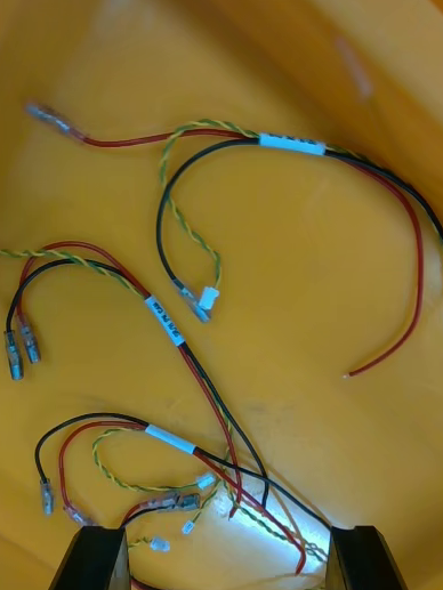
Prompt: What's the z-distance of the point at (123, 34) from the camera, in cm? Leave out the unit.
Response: 15.8

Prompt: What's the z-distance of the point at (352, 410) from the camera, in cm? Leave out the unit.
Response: 19.4

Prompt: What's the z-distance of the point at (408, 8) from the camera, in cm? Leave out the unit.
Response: 9.4

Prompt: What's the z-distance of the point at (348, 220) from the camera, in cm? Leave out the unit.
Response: 17.0

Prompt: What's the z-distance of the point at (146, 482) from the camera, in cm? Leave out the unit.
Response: 21.7

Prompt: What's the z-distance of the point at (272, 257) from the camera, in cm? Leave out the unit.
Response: 17.6

